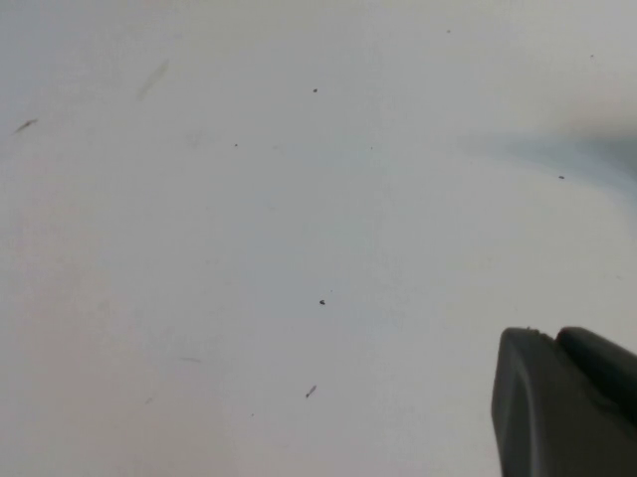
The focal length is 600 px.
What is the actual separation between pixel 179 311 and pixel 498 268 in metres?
0.13

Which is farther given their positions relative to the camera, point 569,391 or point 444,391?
point 444,391

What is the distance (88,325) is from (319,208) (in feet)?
0.35

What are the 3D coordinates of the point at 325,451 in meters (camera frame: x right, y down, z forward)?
(0.004, 0.068, 0.199)

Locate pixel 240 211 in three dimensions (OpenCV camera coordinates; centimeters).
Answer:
(-3.2, -1.5, 26.1)

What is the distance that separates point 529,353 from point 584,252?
0.536ft

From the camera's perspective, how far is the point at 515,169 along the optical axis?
0.868ft

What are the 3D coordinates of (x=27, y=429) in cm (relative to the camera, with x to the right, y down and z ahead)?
(-10.2, 6.5, 21.5)

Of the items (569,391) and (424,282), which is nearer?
(569,391)

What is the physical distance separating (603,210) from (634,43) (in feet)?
0.43

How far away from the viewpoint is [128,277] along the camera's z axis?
0.25 metres

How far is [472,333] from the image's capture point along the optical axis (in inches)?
8.78

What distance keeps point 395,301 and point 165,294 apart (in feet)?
0.30

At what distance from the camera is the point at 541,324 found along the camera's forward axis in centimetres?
21.8

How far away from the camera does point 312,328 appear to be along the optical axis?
230 mm

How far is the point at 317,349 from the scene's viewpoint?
224 mm

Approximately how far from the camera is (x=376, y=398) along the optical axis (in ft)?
0.69

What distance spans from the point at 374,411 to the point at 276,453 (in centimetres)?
3.6

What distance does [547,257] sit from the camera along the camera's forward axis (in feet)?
0.85

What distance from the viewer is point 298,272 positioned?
0.808 feet
